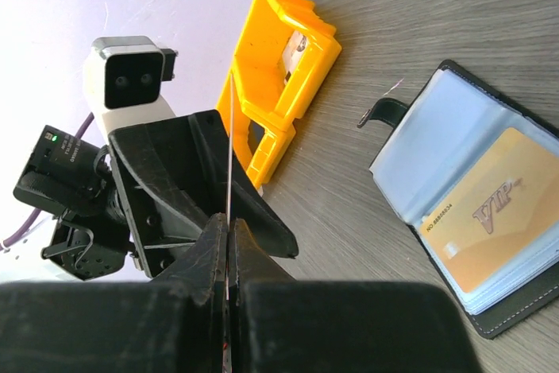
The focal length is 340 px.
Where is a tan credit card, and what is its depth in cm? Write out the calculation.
Location: (506, 202)
Endpoints: (464, 176), (531, 242)
Size in the image = √((531 - 464)² + (242 - 176)²) = 94 px
Actual size ≈ 5.1 cm
Distance from the camera = focal length · actual size / size in the image = 340 · 5.1 / 94 = 18.4 cm
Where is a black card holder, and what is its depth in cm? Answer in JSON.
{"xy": [550, 283], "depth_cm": 16.5}
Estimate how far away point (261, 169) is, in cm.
47.4
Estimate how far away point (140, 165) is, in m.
0.21
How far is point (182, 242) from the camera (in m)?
0.20
